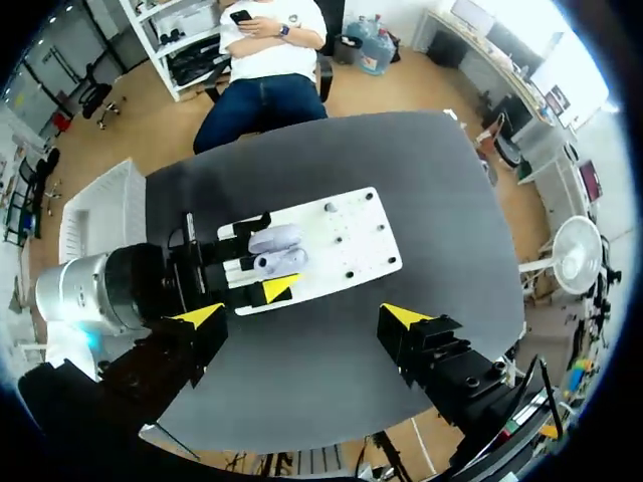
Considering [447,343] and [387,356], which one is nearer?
[447,343]

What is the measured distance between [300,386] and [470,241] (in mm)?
449

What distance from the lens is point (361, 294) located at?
34.1cm

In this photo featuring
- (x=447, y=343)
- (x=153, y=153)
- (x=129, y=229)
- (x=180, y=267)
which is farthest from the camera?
(x=153, y=153)

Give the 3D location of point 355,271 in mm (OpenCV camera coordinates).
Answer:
(75, 63, 345)

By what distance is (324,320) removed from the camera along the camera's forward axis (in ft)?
1.09

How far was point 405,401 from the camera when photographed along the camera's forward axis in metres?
0.29

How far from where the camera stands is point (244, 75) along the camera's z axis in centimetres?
70.4

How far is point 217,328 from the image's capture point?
95 millimetres

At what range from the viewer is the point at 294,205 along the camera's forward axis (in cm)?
37.5

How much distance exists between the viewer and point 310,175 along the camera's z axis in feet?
1.28

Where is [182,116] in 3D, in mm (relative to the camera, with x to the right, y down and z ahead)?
(-1061, -976, 1340)

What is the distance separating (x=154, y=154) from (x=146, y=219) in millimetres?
1379

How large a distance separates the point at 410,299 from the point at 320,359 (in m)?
0.19

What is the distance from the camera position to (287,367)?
0.31 m

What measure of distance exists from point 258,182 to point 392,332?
1.167 feet

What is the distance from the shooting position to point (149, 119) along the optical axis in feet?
4.41

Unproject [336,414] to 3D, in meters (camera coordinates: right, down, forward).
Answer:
(0.049, 0.336, 0.288)

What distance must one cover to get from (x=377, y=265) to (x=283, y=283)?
21.3cm

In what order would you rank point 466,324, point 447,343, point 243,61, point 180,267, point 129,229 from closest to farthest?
point 447,343
point 180,267
point 129,229
point 466,324
point 243,61

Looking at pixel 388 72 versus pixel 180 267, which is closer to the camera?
pixel 180 267

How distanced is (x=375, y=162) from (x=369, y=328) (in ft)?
1.04

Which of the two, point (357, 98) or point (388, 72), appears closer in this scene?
point (357, 98)
